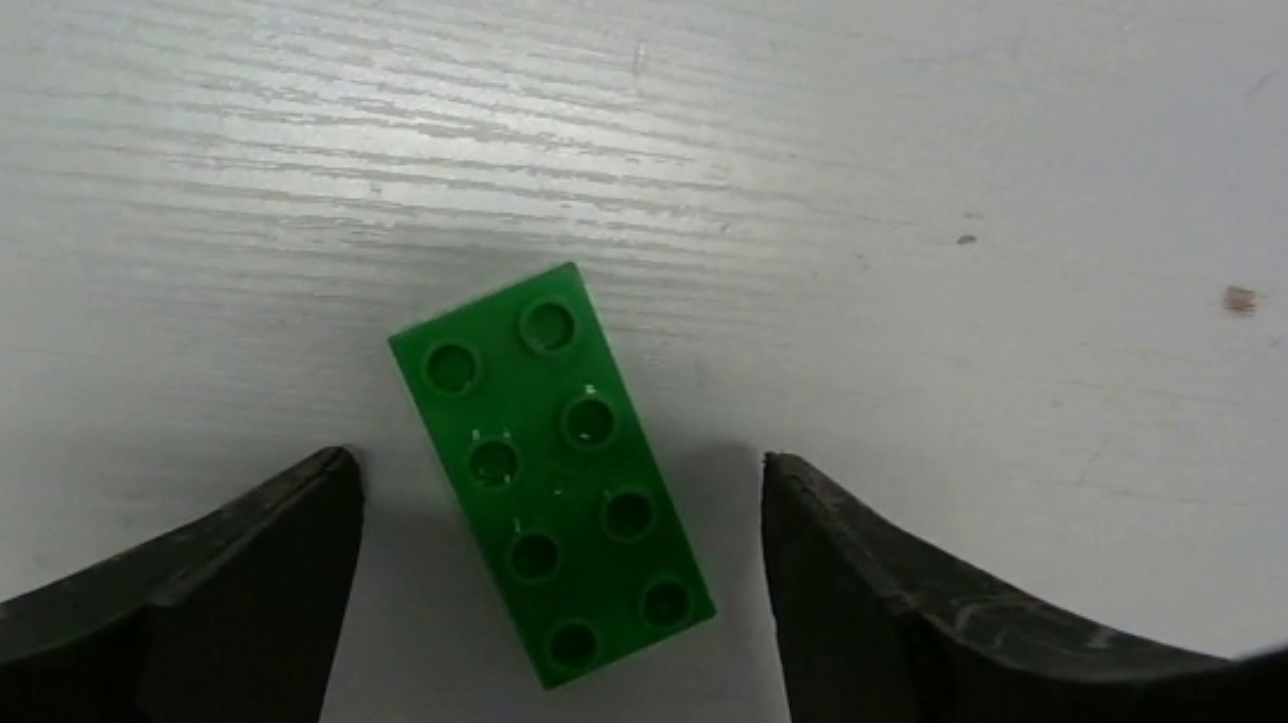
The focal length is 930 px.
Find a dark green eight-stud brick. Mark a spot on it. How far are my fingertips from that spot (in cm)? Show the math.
Where the fingertips would meet: pixel (556, 474), depth ≈ 14.9 cm
Dark green eight-stud brick: pixel (549, 473), depth ≈ 14.6 cm
Ahead = object depth - fingertip depth = 14.6 - 14.9 = -0.3 cm
Right of the fingertips ≈ -0.1 cm
Down from the fingertips ≈ -0.1 cm
Distance = sqrt(ahead^2 + right^2 + down^2) = sqrt((-0.3)^2 + (-0.1)^2 + (-0.1)^2) = 0.3 cm
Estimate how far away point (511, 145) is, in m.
0.149
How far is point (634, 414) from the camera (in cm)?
14.8
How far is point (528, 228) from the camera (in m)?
0.151
